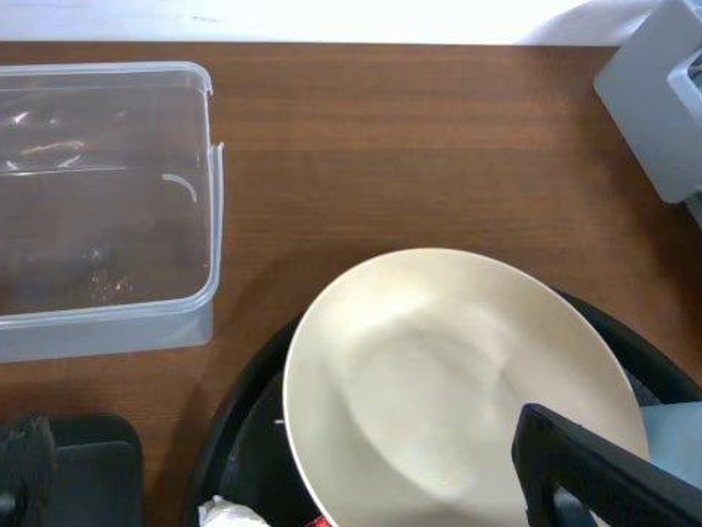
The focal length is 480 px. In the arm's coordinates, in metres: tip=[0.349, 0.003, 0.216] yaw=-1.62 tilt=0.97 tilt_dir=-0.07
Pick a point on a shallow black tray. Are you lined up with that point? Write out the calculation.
Shallow black tray: at (246, 469)
Spot straight below the gripper: (271, 501)
Gap right in the image ≈ -0.016 m
Gap up in the image ≈ 0.017 m
Image right, in the arm's axes = (cos(yaw), sin(yaw)) = (cos(-1.62), sin(-1.62)) = (-0.049, -0.999)
Image up, in the arm's axes = (-sin(yaw), cos(yaw)) = (0.999, -0.049)
Move = gap right × image right + gap up × image up = -0.016 × (-0.049, -0.999) + 0.017 × (0.999, -0.049) = (0.018, 0.015) m
New position = tip + move = (0.349, 0.003) + (0.018, 0.015) = (0.367, 0.018) m
Distance to move = √(0.018² + 0.015²) = 0.023 m
Lined up (within 0.02 m)? 0.023 ≥ 0.02, so no
